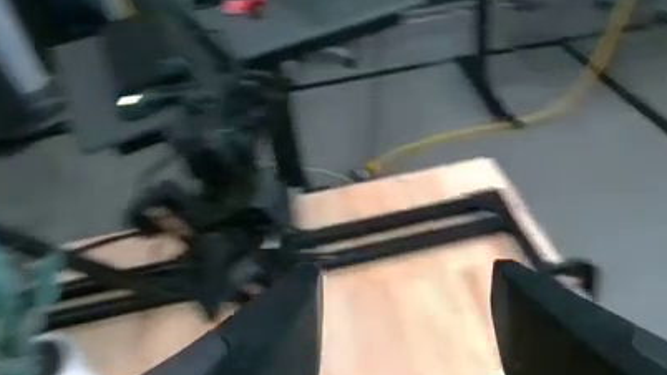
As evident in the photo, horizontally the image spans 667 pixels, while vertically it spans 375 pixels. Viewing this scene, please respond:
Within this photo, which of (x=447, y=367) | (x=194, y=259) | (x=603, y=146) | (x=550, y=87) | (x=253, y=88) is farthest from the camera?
(x=550, y=87)

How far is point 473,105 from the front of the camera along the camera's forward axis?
2.760 metres

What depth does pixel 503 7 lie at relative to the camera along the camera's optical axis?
371.6 centimetres

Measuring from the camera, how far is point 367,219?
2.715ft

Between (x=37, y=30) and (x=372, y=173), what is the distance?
2.420m

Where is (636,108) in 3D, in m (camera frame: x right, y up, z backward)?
(1.478, 0.385, -2.537)

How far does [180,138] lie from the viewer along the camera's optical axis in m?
0.551

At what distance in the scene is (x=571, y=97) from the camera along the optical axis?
8.845ft

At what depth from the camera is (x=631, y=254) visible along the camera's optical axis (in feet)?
5.999

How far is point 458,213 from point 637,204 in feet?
5.118

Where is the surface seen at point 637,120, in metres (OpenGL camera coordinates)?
(1.442, 0.318, -2.460)

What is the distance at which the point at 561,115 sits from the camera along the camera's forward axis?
8.475 ft

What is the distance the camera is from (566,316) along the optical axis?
0.077 metres

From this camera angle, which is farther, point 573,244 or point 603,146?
point 603,146

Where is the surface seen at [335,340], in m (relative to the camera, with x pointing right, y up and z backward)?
(0.004, -0.192, -0.675)

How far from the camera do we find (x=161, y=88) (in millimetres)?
1132

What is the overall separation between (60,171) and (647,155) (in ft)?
9.195

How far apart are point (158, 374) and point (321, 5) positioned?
49.82 inches

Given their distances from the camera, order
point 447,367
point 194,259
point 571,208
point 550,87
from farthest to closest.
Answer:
point 550,87
point 571,208
point 447,367
point 194,259

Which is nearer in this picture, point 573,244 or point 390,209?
point 390,209

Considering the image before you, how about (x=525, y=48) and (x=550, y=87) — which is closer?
(x=550, y=87)

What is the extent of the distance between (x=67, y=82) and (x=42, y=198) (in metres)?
1.592

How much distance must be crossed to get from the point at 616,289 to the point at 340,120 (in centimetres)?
156.7
